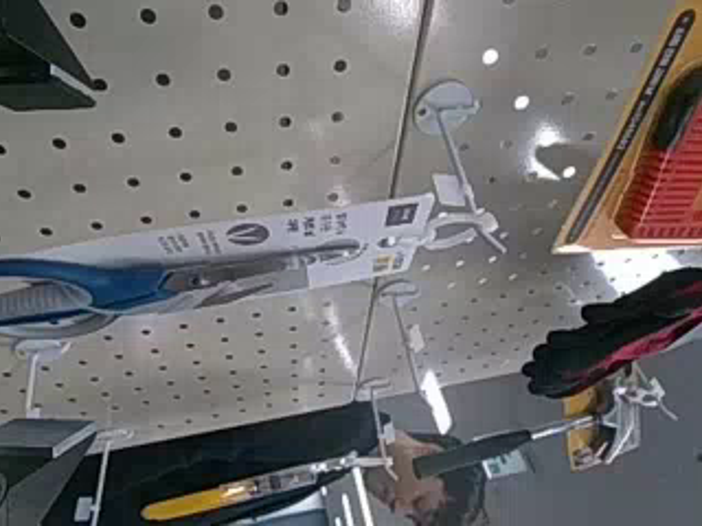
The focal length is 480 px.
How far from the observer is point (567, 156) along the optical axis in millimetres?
328

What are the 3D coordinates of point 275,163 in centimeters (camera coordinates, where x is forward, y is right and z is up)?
(27.4, -4.4, 5.8)

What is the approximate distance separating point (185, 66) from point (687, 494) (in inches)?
81.63

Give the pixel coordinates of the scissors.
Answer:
(60, 290)

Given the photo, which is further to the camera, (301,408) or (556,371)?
(301,408)

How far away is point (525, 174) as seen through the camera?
332 mm

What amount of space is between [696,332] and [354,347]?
0.947 ft

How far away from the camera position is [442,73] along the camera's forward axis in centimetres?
25.7

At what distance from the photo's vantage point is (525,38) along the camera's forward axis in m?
0.254

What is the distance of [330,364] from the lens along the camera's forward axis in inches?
18.61

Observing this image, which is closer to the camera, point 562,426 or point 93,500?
point 93,500

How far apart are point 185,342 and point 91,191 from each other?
16.7 cm

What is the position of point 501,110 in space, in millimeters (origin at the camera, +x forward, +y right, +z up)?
(286, 87, 90)

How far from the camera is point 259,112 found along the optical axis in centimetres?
24.7

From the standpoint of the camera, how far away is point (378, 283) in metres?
0.390

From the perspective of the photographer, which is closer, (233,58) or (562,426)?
(233,58)

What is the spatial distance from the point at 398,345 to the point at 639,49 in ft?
1.001

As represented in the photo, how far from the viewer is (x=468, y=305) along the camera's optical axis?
17.65 inches
